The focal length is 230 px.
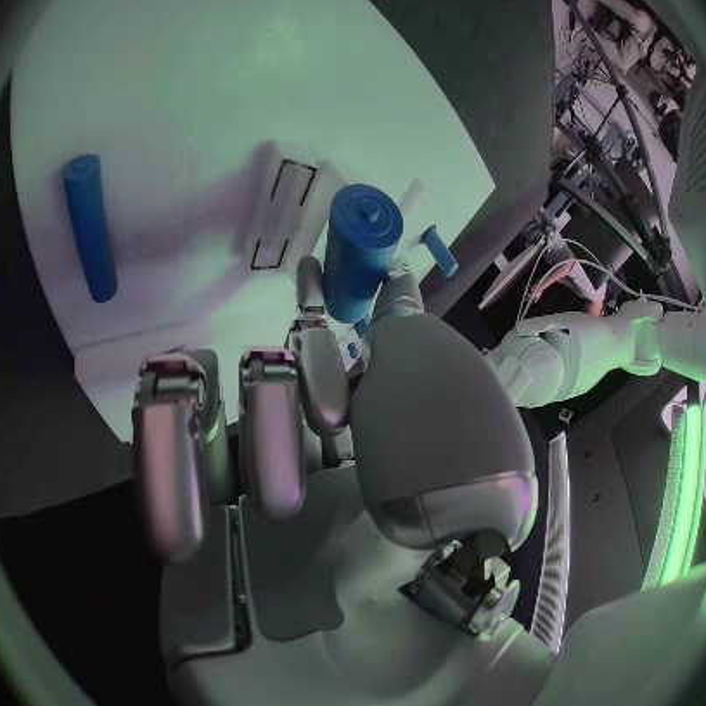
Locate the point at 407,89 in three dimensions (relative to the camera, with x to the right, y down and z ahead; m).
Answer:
(0.030, -0.115, 0.091)

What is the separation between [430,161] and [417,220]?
0.052 meters

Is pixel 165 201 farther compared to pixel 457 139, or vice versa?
pixel 457 139

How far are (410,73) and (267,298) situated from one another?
15.2cm

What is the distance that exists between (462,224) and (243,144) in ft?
0.893

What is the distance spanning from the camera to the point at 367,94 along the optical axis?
0.086 m

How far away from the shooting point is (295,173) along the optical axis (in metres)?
0.090

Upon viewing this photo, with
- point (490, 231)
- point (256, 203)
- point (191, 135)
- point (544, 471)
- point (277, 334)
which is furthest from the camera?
point (544, 471)

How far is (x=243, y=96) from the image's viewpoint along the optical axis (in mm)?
61

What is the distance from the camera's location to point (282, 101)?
7.1 centimetres

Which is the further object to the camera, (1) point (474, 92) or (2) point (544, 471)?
(2) point (544, 471)

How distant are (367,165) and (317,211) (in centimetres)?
4.2

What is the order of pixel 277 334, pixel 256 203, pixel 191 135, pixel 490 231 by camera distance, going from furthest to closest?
pixel 490 231
pixel 277 334
pixel 256 203
pixel 191 135

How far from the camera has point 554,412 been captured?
2157mm

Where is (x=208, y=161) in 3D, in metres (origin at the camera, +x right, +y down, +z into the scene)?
(-0.061, -0.063, 0.072)

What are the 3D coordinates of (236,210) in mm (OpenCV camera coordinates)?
(-59, -56, 98)

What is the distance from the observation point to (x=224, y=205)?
0.092m

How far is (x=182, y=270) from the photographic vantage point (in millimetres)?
103

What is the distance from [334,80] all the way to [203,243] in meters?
0.090

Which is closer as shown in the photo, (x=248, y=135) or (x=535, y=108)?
(x=248, y=135)

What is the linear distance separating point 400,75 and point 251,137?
0.080 metres

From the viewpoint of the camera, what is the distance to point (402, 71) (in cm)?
8.2

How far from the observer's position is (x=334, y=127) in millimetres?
93
